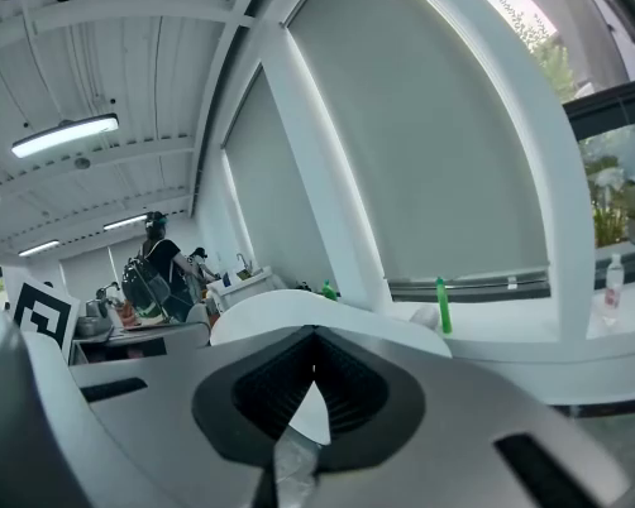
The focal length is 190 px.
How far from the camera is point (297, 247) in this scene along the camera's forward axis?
5.020 ft

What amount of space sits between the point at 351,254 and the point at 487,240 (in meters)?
0.595

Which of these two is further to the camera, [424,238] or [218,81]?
[218,81]

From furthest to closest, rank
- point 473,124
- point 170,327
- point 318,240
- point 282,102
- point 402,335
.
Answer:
1. point 318,240
2. point 282,102
3. point 402,335
4. point 473,124
5. point 170,327

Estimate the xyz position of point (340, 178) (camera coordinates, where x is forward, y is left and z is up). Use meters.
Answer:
(0.914, -0.120, 0.378)

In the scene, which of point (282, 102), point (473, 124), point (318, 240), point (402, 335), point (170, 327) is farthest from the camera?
point (318, 240)

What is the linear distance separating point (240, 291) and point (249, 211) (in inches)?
37.64

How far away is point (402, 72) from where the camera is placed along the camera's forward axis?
55.8 cm

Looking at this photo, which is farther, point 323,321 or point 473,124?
point 323,321

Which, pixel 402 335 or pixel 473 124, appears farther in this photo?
pixel 402 335

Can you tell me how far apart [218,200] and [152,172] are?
1563 mm

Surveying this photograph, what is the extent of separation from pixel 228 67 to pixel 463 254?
7.489 feet

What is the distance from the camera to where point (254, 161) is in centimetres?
162.4

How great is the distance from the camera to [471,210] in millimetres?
606

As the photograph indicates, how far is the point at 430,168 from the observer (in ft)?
2.176

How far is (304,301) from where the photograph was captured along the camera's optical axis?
4.175ft

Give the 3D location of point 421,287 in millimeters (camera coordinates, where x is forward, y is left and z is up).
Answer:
(981, -572, -191)

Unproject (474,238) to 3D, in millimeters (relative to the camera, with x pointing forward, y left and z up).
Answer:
(628, -617, 50)

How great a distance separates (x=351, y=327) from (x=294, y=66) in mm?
1534

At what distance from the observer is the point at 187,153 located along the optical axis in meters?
2.373

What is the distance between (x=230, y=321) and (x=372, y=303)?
33.73 inches

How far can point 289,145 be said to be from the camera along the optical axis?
1219 millimetres

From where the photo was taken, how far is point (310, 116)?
0.839 metres
